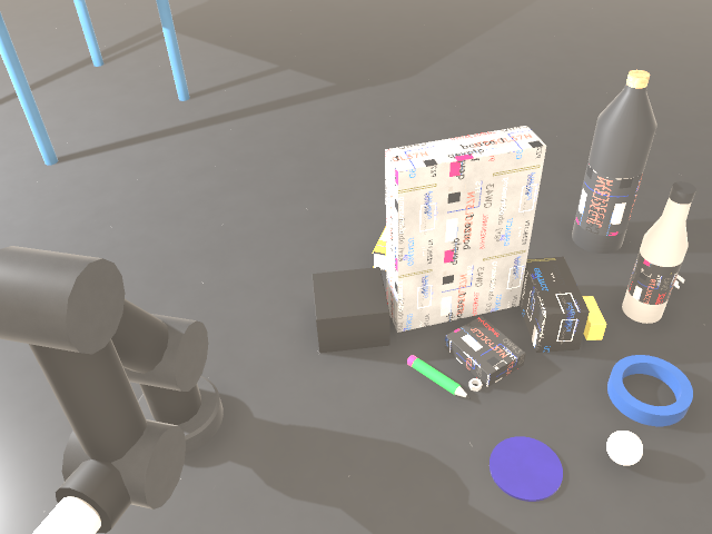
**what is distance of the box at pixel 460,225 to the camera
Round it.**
Approx. 90 centimetres

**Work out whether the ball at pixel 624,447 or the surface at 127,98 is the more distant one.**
The surface at 127,98

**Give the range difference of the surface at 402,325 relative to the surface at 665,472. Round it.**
Approx. 19 centimetres

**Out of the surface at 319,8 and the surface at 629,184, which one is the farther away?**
The surface at 319,8

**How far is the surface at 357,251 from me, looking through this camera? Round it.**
Approx. 117 centimetres

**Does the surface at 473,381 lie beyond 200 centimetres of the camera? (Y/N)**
N

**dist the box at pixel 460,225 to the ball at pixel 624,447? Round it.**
Approx. 35 centimetres

